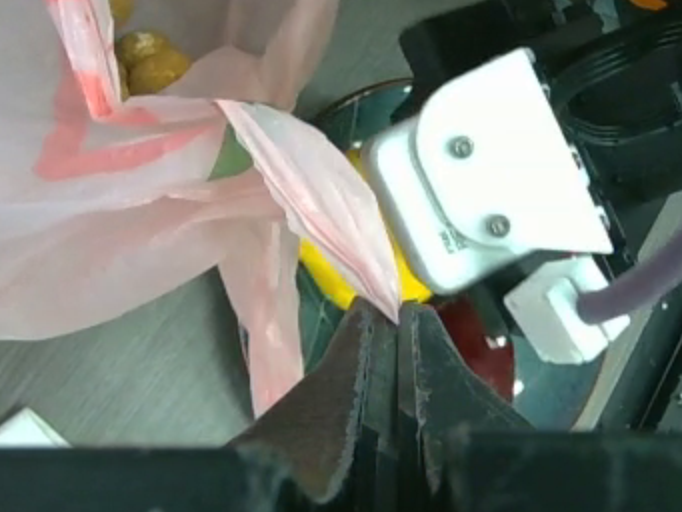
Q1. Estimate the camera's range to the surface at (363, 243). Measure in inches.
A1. Somewhere near 5.5 in.

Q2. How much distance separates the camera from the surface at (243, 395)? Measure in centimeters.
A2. Looks like 36.4 cm.

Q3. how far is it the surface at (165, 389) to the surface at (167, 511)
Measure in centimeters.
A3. Close to 32.8 cm.

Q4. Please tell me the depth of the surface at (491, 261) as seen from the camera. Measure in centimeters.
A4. Depth: 17.4 cm.

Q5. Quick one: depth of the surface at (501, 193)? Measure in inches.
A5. Roughly 6.7 in.

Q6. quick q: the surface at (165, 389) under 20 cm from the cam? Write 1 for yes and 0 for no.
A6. 0

